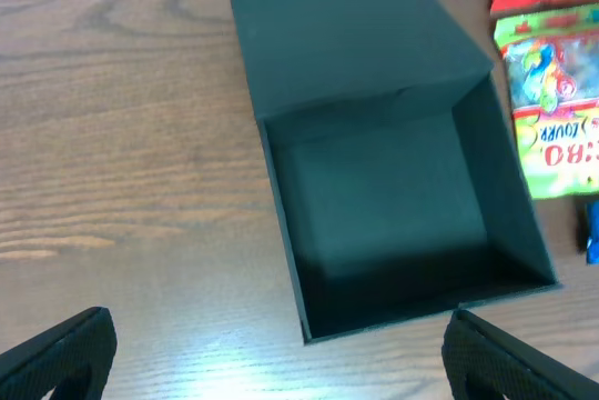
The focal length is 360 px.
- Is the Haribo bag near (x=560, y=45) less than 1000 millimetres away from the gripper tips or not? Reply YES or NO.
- YES.
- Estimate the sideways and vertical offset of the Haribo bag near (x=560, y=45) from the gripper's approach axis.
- Right 284 millimetres, up 54 millimetres.
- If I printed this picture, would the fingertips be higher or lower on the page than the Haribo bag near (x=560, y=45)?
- Lower.
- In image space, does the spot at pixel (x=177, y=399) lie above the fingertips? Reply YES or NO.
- NO.
